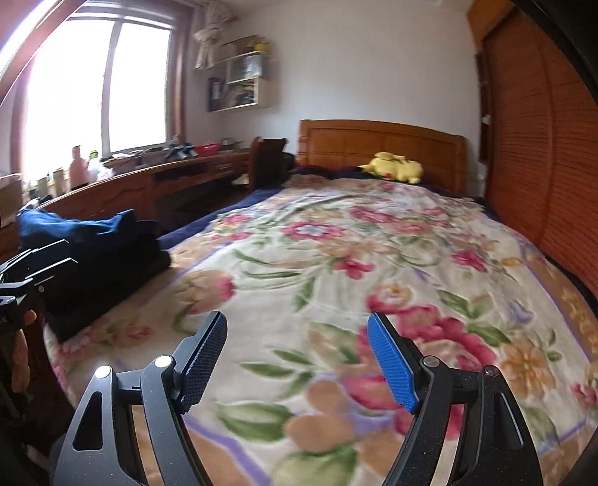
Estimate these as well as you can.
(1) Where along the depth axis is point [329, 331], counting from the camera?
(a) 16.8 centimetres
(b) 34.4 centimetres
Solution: (b) 34.4 centimetres
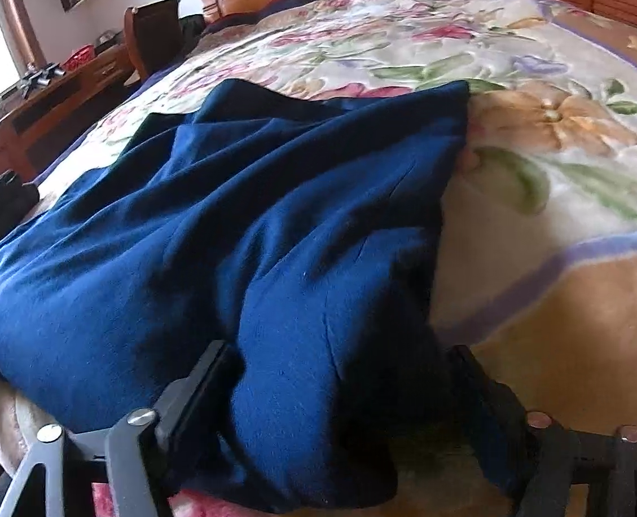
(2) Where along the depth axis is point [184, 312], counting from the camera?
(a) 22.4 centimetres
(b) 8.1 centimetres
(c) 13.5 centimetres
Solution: (c) 13.5 centimetres
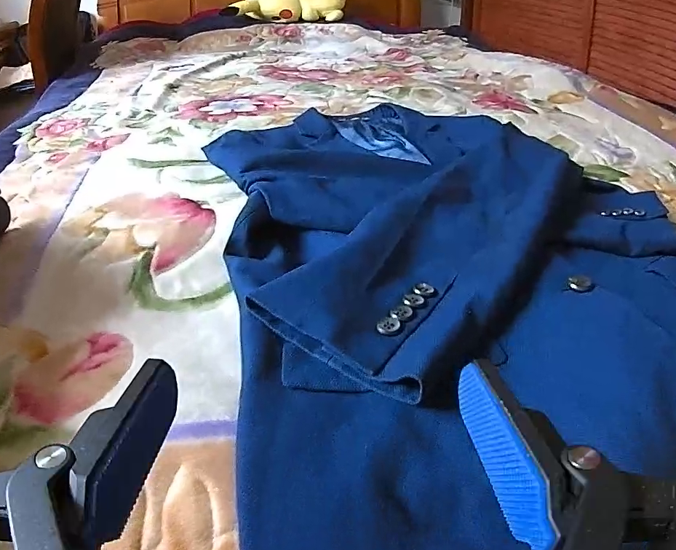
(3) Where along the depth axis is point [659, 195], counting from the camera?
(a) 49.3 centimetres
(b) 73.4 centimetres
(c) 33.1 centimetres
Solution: (a) 49.3 centimetres
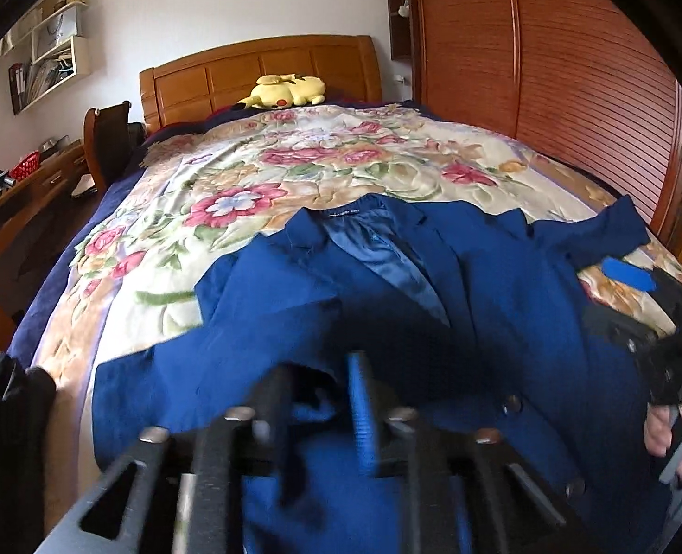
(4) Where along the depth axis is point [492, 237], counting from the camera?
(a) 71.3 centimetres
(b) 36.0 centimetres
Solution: (b) 36.0 centimetres
